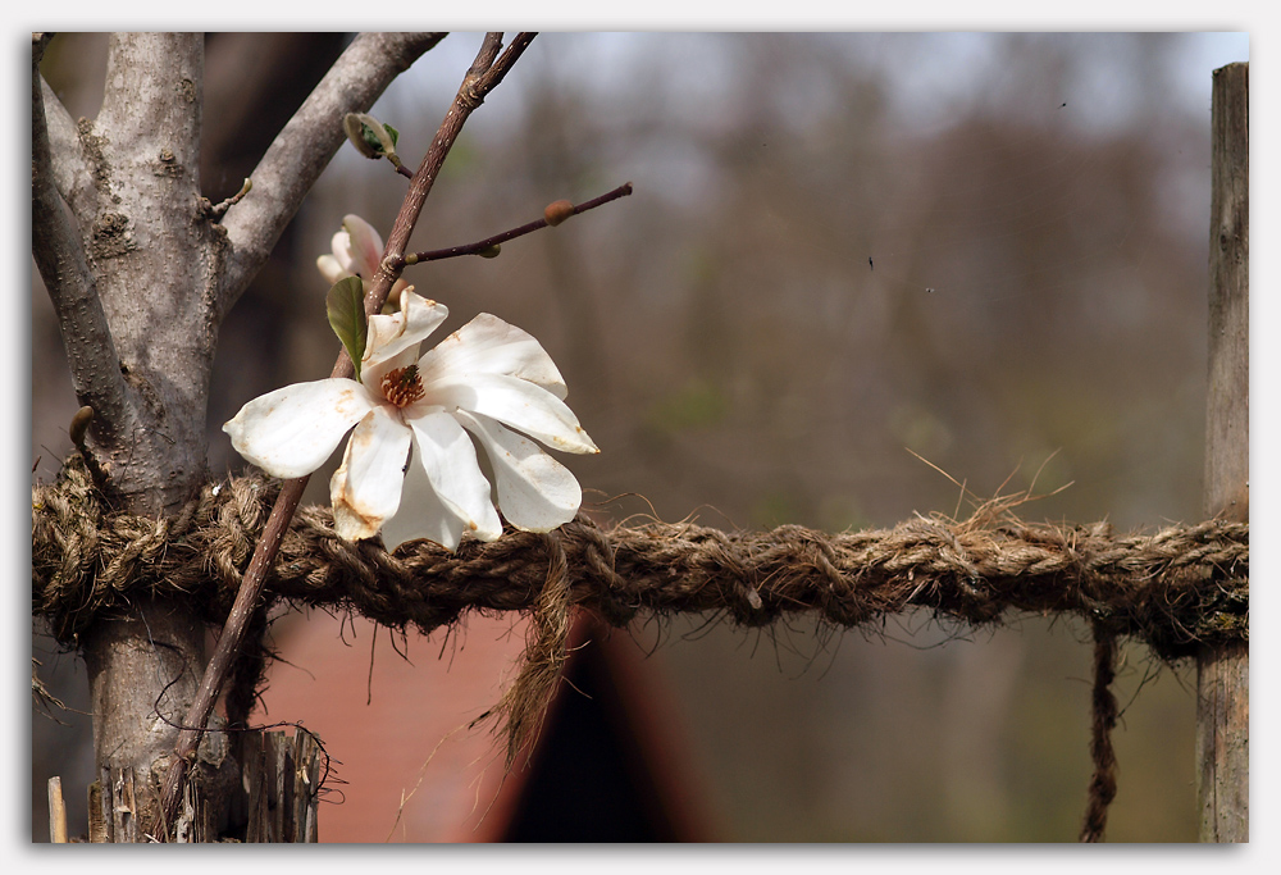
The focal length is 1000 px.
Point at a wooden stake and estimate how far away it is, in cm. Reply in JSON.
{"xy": [1229, 461], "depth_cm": 49.8}
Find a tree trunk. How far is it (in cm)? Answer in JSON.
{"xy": [160, 335], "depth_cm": 44.6}
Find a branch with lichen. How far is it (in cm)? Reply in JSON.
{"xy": [69, 276], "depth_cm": 38.5}
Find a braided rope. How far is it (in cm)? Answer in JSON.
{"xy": [650, 573], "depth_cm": 44.7}
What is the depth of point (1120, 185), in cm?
67.1
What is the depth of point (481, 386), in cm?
36.9
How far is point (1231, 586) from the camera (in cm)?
47.8
